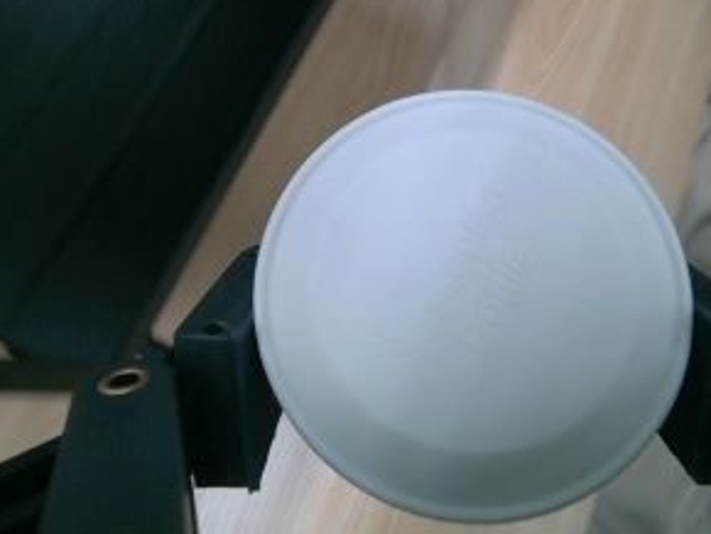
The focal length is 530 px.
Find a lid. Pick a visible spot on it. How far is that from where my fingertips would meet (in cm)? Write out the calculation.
Where the fingertips would meet: pixel (440, 275), depth ≈ 11.4 cm
Lid: pixel (469, 302), depth ≈ 8.1 cm
Forward = object depth - fingertip depth = 8.1 - 11.4 = -3.3 cm
Right of the fingertips ≈ 0.2 cm
Down from the fingertips ≈ 0.2 cm
Total distance = √(forward² + right² + down²) = √((-3.3)² + 0.2² + 0.2²) = 3.3 cm
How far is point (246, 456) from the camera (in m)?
0.079
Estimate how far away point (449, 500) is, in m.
0.073
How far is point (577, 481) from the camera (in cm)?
7.4
